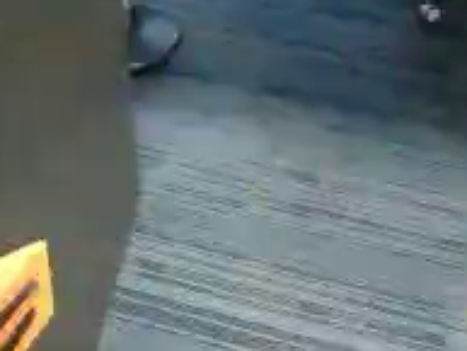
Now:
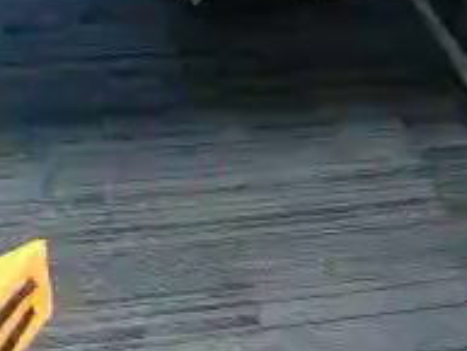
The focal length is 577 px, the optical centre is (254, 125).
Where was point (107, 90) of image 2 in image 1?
[335, 82]
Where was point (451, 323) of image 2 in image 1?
out of view
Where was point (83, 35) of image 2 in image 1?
[321, 24]
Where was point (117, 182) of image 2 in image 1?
[332, 169]
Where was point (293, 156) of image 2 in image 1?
out of view
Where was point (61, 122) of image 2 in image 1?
[290, 99]
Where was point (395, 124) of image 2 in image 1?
out of view
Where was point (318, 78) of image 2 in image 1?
out of view
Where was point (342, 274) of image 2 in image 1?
out of view
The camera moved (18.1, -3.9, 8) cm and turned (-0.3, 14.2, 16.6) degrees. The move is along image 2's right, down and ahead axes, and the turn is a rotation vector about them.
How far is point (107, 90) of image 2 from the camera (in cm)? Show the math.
Same point in image 1: (335, 82)
Lens distortion: small
Corrected for the turn = (335, 82) rotated by (0.3, -14.2, -16.6) degrees = (177, 78)
Shift in x = 177 - 107 = 70 px
Pixels from centre = 177 - 254 = -77 px
Depth = (focal length · move right - pixels from centre · move ahead) / shift = (577 · 18.1 - (-77) · 8) / 70 = (10443.7 - (-616)) / 70 = 11059.7 / 70 = 158.0 cm
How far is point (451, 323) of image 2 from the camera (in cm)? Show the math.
Same point in image 1: out of view, so can't triangulate
Estimated depth ≈ 107.1 cm
